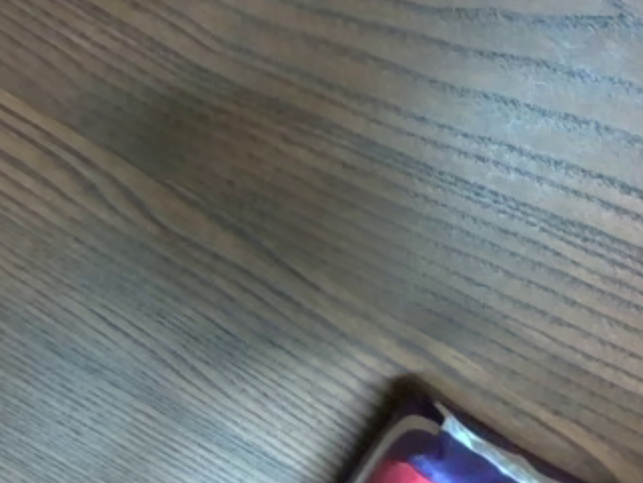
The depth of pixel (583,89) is 21.5 centimetres.
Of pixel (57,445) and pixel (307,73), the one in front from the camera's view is pixel (307,73).
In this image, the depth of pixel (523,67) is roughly 21.4 centimetres.
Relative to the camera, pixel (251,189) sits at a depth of 22.5 centimetres.
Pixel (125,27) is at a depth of 21.5 centimetres.
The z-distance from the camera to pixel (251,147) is 22.2 centimetres.
